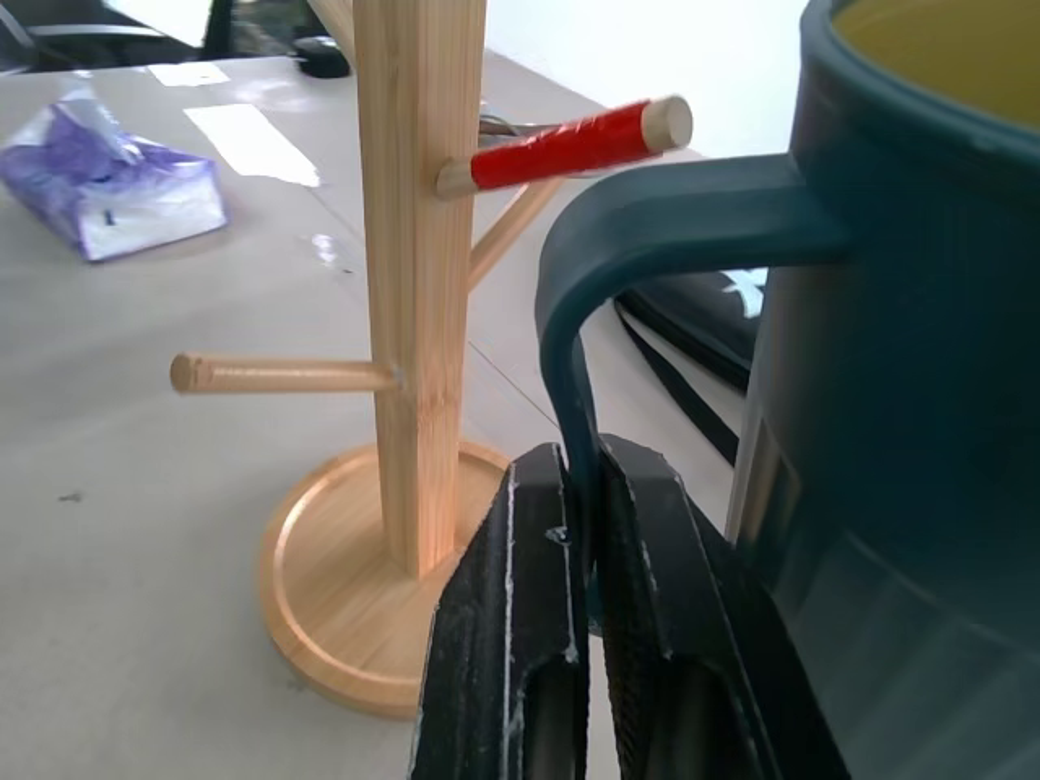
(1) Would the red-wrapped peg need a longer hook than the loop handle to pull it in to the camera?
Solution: Yes
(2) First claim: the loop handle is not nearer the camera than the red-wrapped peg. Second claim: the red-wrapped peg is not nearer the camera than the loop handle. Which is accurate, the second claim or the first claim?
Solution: The second claim
